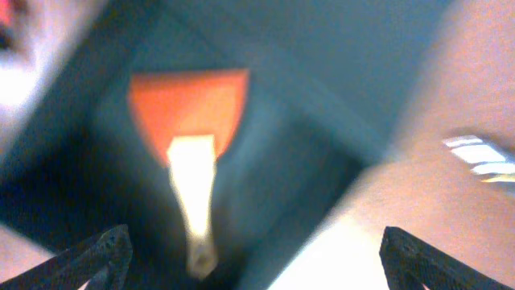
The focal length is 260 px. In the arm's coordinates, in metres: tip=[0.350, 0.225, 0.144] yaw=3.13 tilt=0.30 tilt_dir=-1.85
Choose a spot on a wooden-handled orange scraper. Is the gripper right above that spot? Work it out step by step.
Wooden-handled orange scraper: pixel (187, 105)
Going straight down, the gripper lands at: (243, 158)
Gap right in the image ≈ -0.050 m
Gap up in the image ≈ 0.049 m
Image right, in the arm's axes = (cos(yaw), sin(yaw)) = (cos(3.13), sin(3.13)) = (-1.000, 0.012)
Image up, in the arm's axes = (-sin(yaw), cos(yaw)) = (-0.012, -1.000)
Move = gap right × image right + gap up × image up = -0.050 × (-1.000, 0.012) + 0.049 × (-0.012, -1.000) = (0.049, -0.050) m
Goal = tip + move = (0.350, 0.225) + (0.049, -0.050) = (0.399, 0.175) m
Length of the move = √(0.049² + (-0.050)²) = 0.070 m
Lined up (within 0.02 m)? 0.070 ≥ 0.02, so no
